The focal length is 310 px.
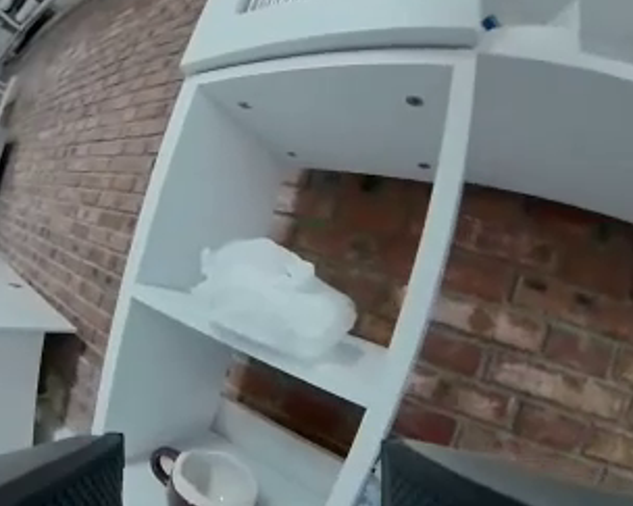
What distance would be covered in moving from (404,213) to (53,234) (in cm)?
120.7

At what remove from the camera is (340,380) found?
0.648 ft

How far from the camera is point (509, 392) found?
0.413 metres

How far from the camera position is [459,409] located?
0.430m

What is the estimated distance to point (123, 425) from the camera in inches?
11.61

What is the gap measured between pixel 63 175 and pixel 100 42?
0.679m

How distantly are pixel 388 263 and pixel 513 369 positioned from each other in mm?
247

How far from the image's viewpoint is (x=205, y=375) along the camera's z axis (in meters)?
0.426

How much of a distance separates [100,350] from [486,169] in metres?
0.961

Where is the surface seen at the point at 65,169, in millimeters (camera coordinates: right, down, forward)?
(-964, -358, 987)

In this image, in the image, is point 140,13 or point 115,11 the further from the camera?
point 115,11

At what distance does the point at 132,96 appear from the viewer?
2.899 ft

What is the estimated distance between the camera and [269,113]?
34.8 cm

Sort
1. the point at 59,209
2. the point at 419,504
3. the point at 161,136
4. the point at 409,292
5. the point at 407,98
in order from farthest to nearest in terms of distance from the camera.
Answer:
the point at 59,209, the point at 161,136, the point at 407,98, the point at 409,292, the point at 419,504

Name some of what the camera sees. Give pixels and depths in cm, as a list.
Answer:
- cup (207, 486): 29.1 cm

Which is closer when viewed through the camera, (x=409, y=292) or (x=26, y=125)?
(x=409, y=292)

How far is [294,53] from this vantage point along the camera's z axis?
0.867ft

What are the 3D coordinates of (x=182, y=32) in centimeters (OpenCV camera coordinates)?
(-39.5, -72.2, 85.1)
